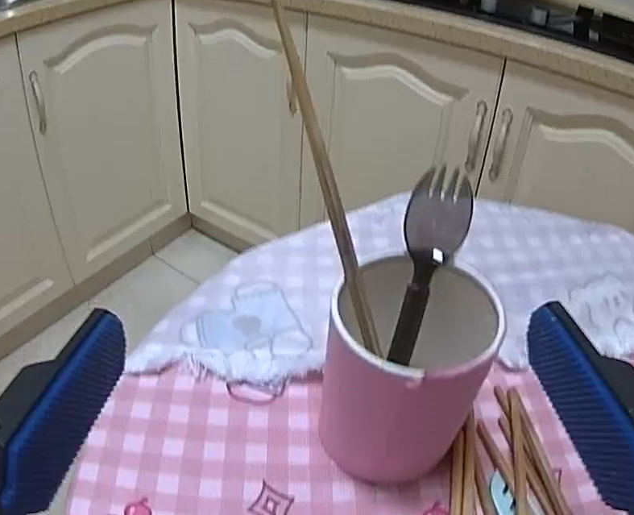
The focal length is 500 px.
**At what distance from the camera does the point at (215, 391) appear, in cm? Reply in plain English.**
Relative to the camera, the point at (215, 391) sits at a depth of 31 cm.

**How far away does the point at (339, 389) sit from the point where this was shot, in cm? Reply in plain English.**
The point at (339, 389) has a depth from the camera of 23 cm.

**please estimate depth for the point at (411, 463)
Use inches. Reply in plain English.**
From the viewpoint of this photo, the point at (411, 463) is 10 in away.

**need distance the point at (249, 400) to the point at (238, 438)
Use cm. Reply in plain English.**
The estimated distance from the point at (238, 438) to the point at (249, 400) is 3 cm.

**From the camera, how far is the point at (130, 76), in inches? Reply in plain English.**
From the lens, the point at (130, 76) is about 42 in away.

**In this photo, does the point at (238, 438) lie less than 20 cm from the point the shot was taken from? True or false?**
False.

